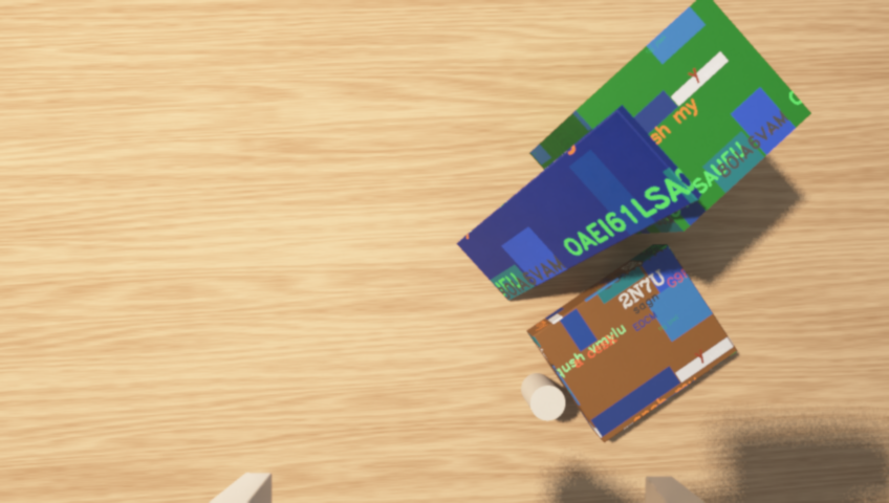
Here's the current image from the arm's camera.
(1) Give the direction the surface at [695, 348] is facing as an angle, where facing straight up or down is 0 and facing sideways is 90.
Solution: Around 0°.
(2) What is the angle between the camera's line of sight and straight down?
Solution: Around 2°.
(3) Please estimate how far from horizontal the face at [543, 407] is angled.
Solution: Around 0°.
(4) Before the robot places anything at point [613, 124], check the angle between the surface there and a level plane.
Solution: Around 56°.
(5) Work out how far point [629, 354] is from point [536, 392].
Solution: Around 6 centimeters.
